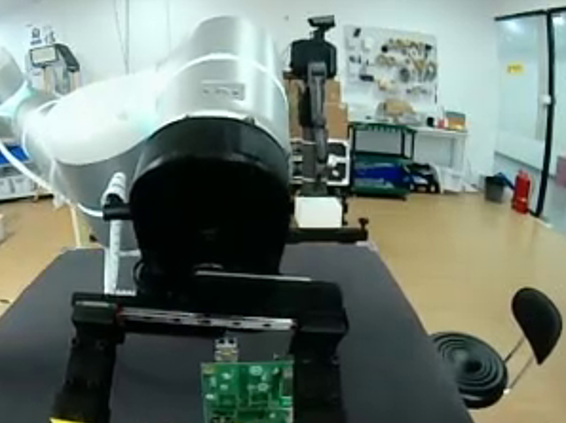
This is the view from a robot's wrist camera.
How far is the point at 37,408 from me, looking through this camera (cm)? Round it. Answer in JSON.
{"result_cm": 36}

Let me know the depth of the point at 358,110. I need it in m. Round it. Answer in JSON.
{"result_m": 4.25}

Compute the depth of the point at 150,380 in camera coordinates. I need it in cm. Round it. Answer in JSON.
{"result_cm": 43}

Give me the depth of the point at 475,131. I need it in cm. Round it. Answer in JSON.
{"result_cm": 443}

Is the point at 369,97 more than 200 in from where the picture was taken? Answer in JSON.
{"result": false}

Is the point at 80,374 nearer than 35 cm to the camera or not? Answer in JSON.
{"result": true}

